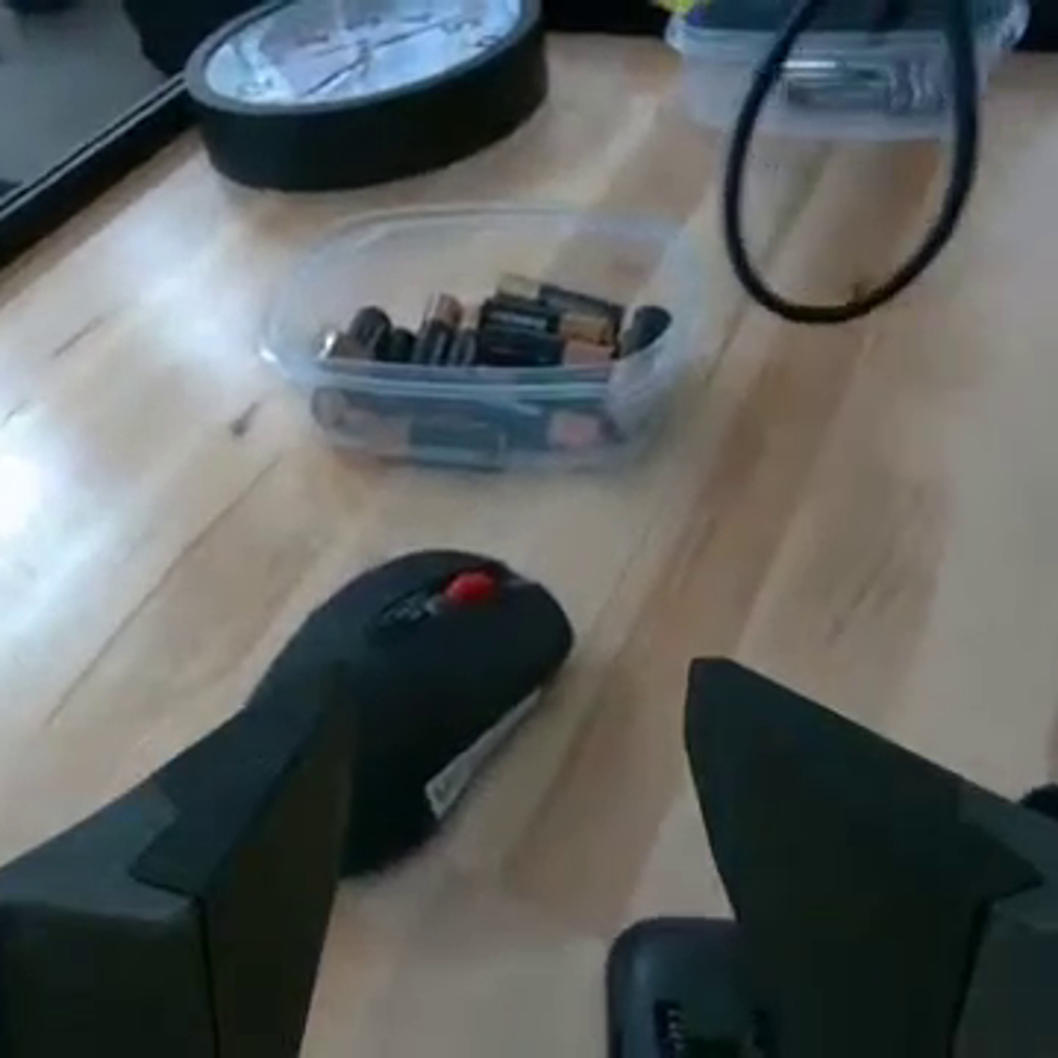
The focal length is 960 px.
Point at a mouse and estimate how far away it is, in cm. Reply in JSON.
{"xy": [439, 636], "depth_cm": 24.5}
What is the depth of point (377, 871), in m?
0.241
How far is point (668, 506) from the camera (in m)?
0.307
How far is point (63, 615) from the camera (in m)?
0.320
